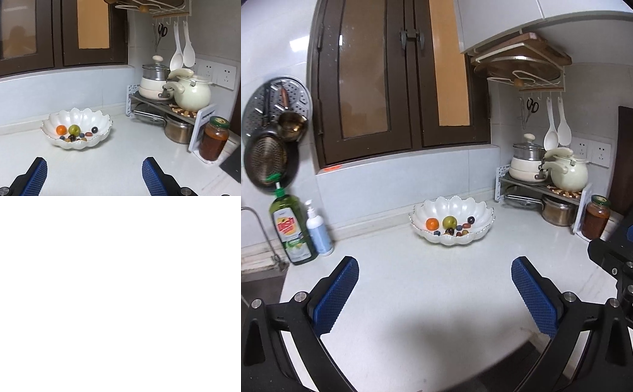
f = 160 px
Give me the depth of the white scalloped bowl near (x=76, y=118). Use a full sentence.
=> By my estimate, the white scalloped bowl near (x=76, y=118) is 710 mm from the camera.
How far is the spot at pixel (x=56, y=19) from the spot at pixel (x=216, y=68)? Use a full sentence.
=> The distance from the spot at pixel (x=56, y=19) to the spot at pixel (x=216, y=68) is 742 mm.
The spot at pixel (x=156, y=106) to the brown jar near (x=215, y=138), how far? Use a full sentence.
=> In the real scene, the spot at pixel (x=156, y=106) and the brown jar near (x=215, y=138) are separated by 277 mm, point to point.
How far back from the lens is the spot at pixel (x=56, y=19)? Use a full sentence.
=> Seen from the camera, the spot at pixel (x=56, y=19) lies at a depth of 645 mm.
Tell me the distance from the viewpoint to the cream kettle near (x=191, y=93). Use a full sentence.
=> The estimated depth of the cream kettle near (x=191, y=93) from the camera is 548 mm.
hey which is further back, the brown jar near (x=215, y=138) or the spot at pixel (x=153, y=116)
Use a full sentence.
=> Depth comparison of the brown jar near (x=215, y=138) and the spot at pixel (x=153, y=116): the farther is the spot at pixel (x=153, y=116).
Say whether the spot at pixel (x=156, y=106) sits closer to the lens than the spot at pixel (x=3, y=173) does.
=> no
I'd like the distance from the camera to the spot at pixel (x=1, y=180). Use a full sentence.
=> The spot at pixel (x=1, y=180) appears at a camera distance of 332 mm.
